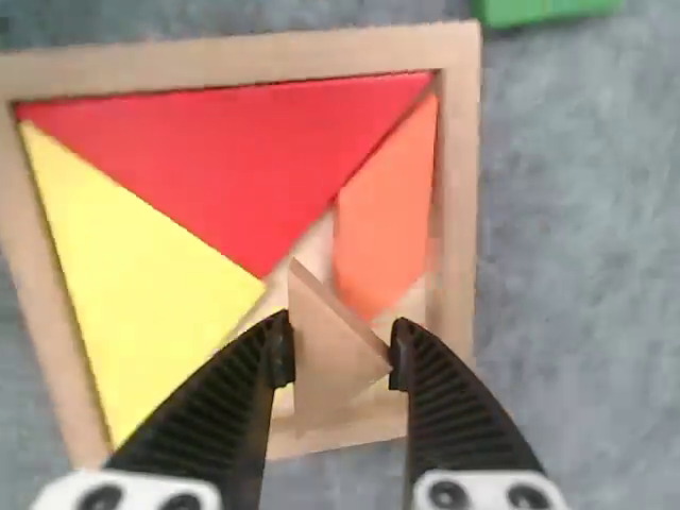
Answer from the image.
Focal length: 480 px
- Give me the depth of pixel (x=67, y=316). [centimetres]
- Approximately 13.0 centimetres.
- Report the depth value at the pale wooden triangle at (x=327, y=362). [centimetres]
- Approximately 12.0 centimetres.
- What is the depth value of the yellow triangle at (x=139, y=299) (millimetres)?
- 134 millimetres.
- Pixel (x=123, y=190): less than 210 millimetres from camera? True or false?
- true
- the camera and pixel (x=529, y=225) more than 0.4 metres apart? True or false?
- false
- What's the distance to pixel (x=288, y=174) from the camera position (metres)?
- Approximately 0.132 metres.
